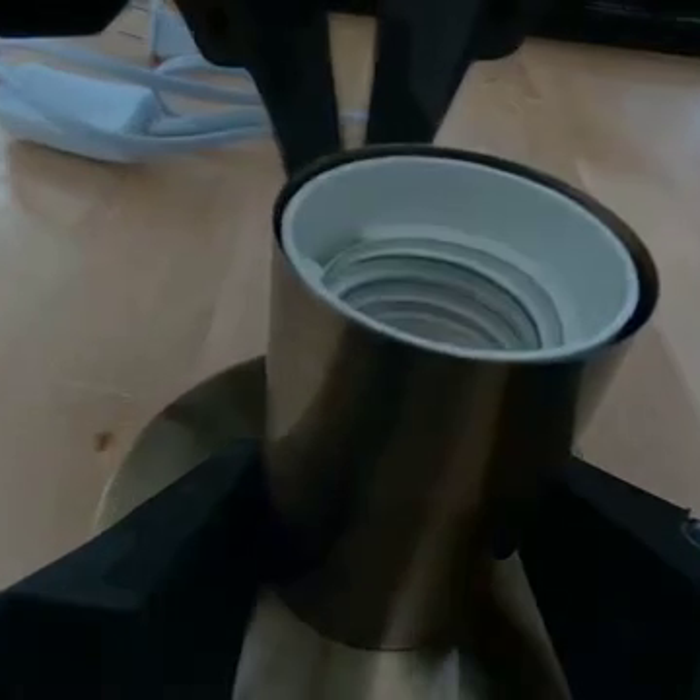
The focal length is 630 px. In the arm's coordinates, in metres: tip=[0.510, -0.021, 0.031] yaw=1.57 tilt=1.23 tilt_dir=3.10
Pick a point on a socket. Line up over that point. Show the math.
Socket: at (454, 292)
Where the gripper would land: (381, 466)
Error right in the image ≈ 0.005 m
Error up in the image ≈ 0.006 m
Image right, in the arm's axes = (cos(yaw), sin(yaw)) = (cos(1.57), sin(1.57)) = (0.001, 1.000)
Image up, in the arm's axes = (-sin(yaw), cos(yaw)) = (-1.000, 0.001)
Move = error right · image right + error up · image up = 0.005 · (0.001, 1.000) + 0.006 · (-1.000, 0.001) = (-0.006, 0.005) m
New position = tip + move = (0.510, -0.021) + (-0.006, 0.005) = (0.504, -0.016) m
Length of the move = √((-0.006)² + 0.005²) = 0.008 m
Lined up before moving (within 0.02 m)? 0.008 < 0.02, so yes
